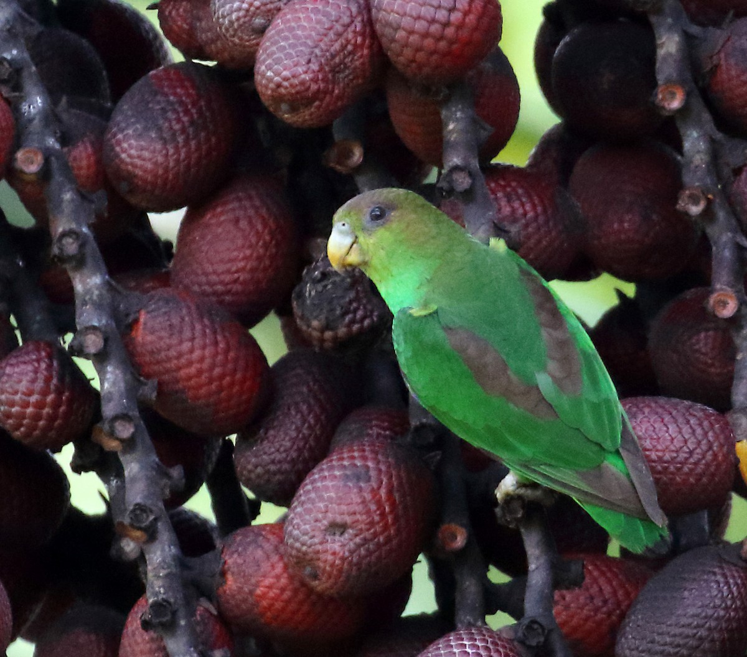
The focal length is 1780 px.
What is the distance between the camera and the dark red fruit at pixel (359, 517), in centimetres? 50.8cm
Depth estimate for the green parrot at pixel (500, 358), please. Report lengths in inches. 23.5in
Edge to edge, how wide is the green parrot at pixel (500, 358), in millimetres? 56mm
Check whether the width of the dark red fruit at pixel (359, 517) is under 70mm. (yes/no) yes
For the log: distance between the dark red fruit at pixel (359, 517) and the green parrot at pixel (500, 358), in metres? 0.111m
